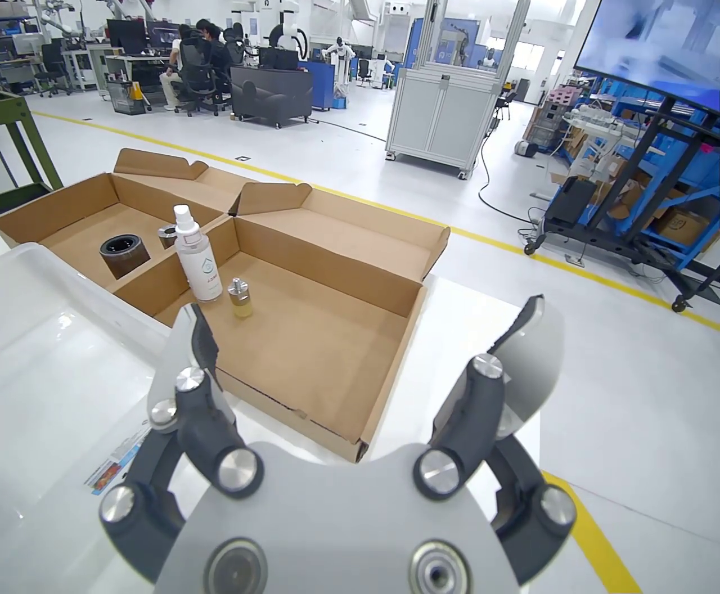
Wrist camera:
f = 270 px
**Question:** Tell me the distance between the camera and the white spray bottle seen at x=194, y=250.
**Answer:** around 0.324 m

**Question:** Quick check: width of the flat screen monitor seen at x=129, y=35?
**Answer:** around 0.469 m

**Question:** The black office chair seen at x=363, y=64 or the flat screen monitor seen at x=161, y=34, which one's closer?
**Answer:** the flat screen monitor

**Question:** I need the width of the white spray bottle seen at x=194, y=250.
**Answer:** around 0.040 m

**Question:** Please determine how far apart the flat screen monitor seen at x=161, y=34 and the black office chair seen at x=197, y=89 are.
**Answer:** around 1.120 m

